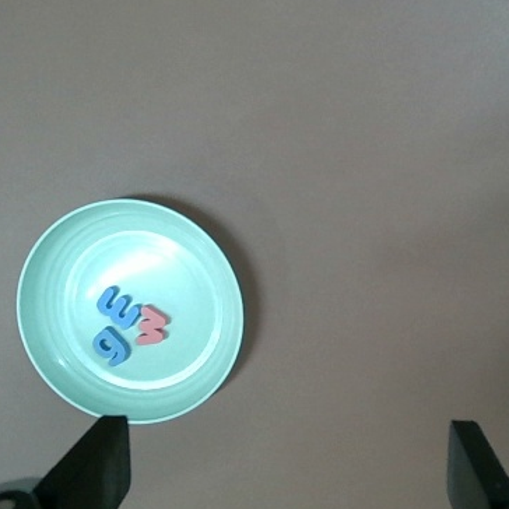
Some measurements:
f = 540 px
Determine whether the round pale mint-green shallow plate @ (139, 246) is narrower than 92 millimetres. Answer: no
